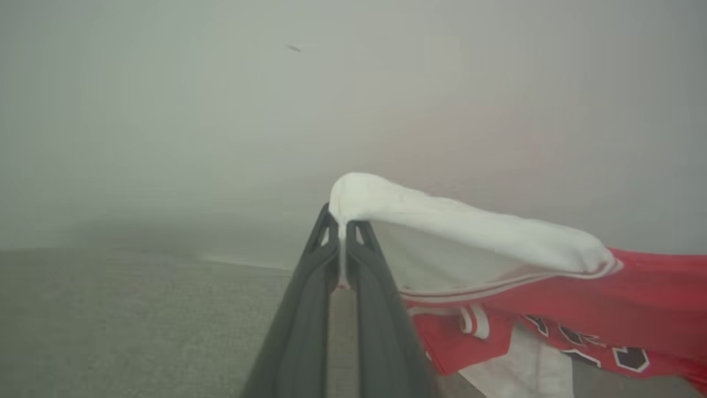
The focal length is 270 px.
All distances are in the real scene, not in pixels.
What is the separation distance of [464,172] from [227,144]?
0.292m

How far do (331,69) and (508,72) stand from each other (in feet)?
0.572

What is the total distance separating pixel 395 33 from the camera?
0.820 ft

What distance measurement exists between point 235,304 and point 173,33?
0.263 m

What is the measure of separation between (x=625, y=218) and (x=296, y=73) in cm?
46.8

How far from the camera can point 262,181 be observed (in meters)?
0.359

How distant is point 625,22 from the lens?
0.751ft

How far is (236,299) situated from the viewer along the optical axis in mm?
218

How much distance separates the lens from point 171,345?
180 millimetres

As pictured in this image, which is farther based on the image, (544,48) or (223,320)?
(544,48)

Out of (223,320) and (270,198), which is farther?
(270,198)

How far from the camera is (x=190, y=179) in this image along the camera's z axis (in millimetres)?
360

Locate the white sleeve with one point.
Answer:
(469, 226)

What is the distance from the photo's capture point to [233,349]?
186 millimetres

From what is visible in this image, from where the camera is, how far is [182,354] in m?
0.177

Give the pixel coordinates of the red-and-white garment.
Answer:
[634,299]

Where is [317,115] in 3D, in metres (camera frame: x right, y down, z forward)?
(-0.039, -0.080, 0.301)

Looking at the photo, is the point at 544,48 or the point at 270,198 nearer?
the point at 544,48

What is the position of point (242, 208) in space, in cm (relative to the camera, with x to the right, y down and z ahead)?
(-15.5, 2.8, 38.5)
